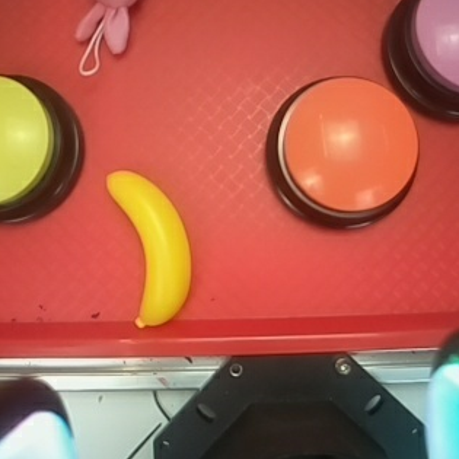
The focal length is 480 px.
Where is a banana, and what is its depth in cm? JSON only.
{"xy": [158, 246], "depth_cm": 26.1}
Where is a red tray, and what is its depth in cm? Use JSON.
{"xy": [251, 300], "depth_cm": 28.0}
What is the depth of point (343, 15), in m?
0.290
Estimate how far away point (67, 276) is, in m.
0.278
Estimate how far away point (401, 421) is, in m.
0.259
